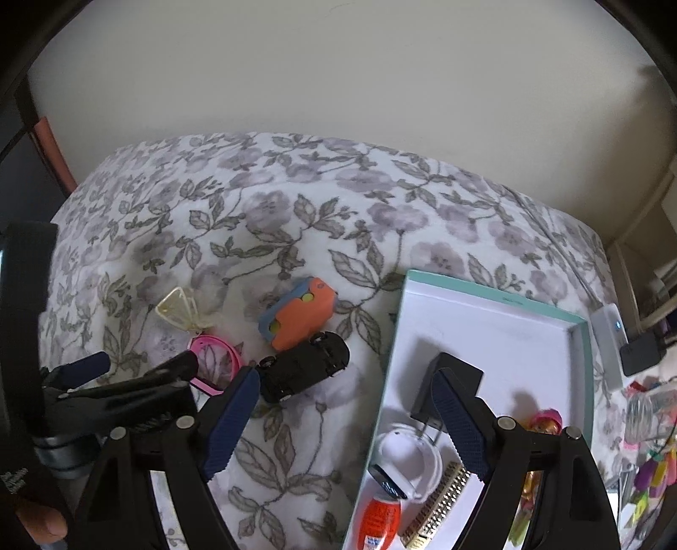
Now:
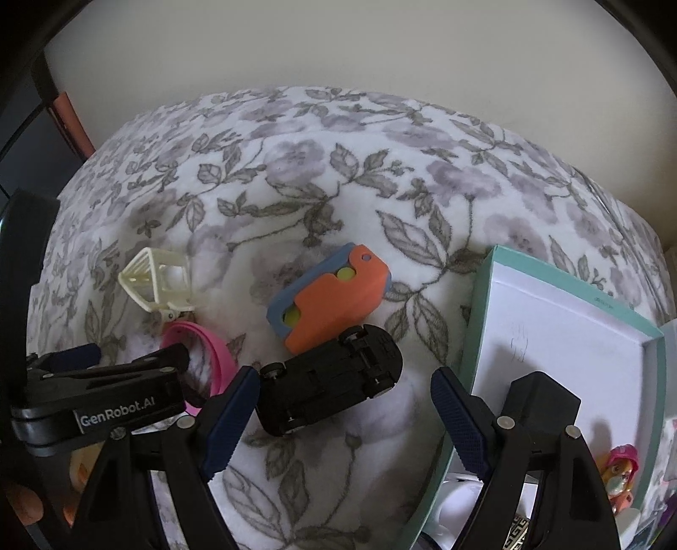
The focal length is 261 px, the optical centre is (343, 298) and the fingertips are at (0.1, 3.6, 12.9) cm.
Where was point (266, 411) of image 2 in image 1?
[266, 389]
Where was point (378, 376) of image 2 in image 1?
[335, 363]
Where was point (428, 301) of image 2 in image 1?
[365, 311]
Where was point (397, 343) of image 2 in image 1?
[345, 341]
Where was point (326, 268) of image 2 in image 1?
[295, 294]
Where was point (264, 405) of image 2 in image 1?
[262, 383]
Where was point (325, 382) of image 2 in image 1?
[303, 366]
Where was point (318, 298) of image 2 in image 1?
[291, 315]
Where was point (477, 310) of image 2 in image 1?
[397, 316]
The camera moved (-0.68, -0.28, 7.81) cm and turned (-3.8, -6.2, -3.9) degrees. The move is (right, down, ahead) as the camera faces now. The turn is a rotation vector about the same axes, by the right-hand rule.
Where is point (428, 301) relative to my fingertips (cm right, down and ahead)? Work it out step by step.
Same point in image 1: (365, 311)
Lens distortion: small
Without the rotation = (365, 311) rotated by (3.8, 6.2, 3.9) degrees = (393, 296)
Disparity in x = 393 - 428 = -35 px
Pixels from centre = 393 - 343 = 50 px
Depth = (focal length * move right - pixels from centre * move ahead) / disparity = (261 * (-0.68) - 50 * 7.81) / (-35) = (-177.48 - 390.5) / (-35) = -567.98 / (-35) = 16.2 cm
Right of the camera ~ 5.5 cm
Down from the camera ~ 0.2 cm
Offset = (right, down, depth) - fingertips = (5.5, 0.2, 16.2) - (0.1, 3.6, 12.9) = (5.4, -3.4, 3.3) cm
Between the fingers? no
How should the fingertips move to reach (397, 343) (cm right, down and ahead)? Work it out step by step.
Same point in image 1: (345, 341)
Lens distortion: small
Without the rotation = (345, 341) rotated by (3.8, 6.2, 3.9) degrees = (371, 325)
Disparity in x = 371 - 397 = -26 px
Pixels from centre = 371 - 343 = 28 px
Depth = (focal length * move right - pixels from centre * move ahead) / disparity = (261 * (-0.68) - 28 * 7.81) / (-26) = (-177.48 - 218.68) / (-26) = -396.16 / (-26) = 15.2 cm
Right of the camera ~ 3.3 cm
Down from the camera ~ 2.7 cm
Offset = (right, down, depth) - fingertips = (3.3, 2.7, 15.2) - (0.1, 3.6, 12.9) = (3.2, -0.9, 2.3) cm
Between the fingers? no
